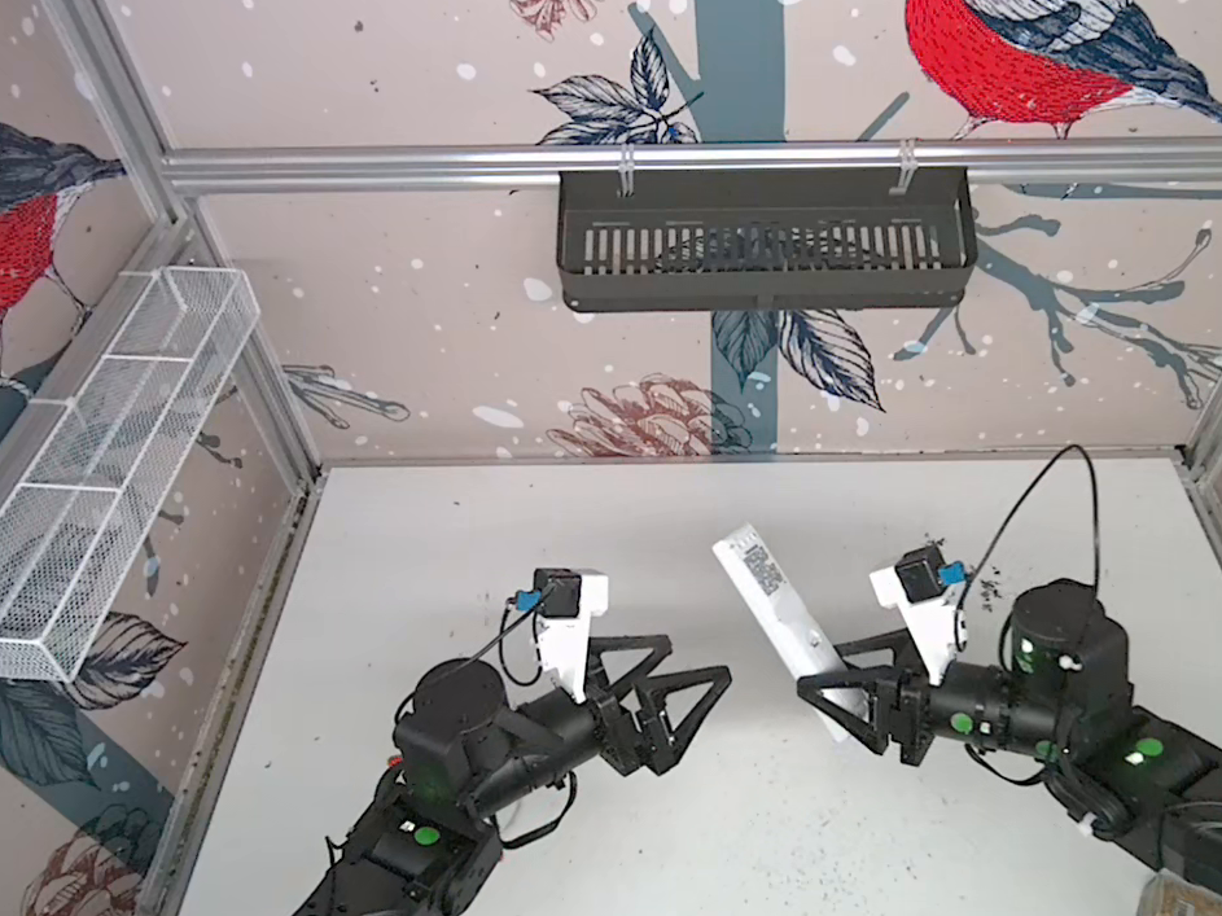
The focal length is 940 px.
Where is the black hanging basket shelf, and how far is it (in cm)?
(629, 241), 97.7 cm
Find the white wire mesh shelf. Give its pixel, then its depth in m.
(132, 393), 0.883 m
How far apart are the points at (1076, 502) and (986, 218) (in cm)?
38.5
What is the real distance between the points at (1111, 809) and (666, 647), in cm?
35.4
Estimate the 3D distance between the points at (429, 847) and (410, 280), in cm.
72.7
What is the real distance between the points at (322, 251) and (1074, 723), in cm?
92.4
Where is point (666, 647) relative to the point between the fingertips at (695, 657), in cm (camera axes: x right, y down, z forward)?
-2.4, -0.3, 4.4
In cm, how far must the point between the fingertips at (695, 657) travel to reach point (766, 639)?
5.7
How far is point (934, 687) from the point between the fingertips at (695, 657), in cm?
18.3
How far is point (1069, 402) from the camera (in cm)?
123.7
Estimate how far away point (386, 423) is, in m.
1.26
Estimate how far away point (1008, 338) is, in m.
1.17
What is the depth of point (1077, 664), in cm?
58.6
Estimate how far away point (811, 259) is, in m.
1.10
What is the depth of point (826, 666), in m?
0.73
